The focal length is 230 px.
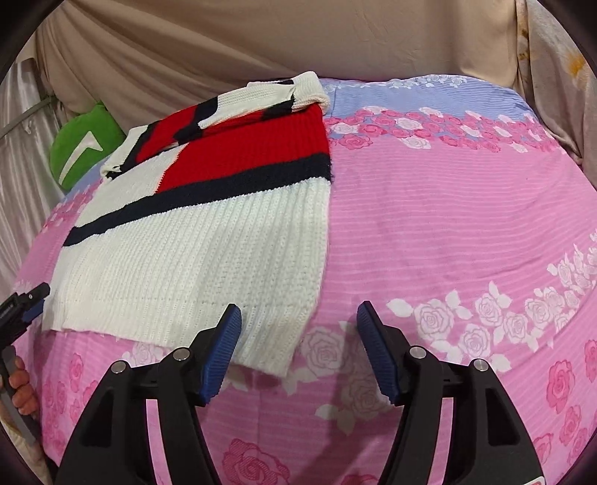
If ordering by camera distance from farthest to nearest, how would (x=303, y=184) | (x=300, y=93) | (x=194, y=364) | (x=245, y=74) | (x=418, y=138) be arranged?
1. (x=245, y=74)
2. (x=300, y=93)
3. (x=418, y=138)
4. (x=303, y=184)
5. (x=194, y=364)

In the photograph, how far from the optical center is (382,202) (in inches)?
6.68

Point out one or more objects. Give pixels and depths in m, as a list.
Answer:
- bedsheet (448, 224): 0.146 m
- sweater (202, 239): 0.178 m

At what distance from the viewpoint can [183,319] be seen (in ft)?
0.447

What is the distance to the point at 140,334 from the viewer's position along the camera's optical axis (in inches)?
5.22

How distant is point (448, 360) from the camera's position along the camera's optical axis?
0.093 metres

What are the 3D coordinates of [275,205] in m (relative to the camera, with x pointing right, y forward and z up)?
(-0.020, 0.184, 0.036)

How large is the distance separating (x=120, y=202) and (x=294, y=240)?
0.292 m

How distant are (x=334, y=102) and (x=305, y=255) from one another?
0.314 meters

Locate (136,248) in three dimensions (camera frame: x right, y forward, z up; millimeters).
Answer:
(-165, 190, 1)

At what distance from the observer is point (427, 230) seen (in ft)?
0.478

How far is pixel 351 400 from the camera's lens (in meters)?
0.094

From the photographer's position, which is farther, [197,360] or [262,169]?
[262,169]

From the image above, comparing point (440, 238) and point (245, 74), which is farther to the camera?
point (245, 74)

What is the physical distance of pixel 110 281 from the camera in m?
0.169

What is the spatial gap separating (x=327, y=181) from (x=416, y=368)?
6.35 inches

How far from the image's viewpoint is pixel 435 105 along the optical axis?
284mm

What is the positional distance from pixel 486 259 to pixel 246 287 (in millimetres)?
168
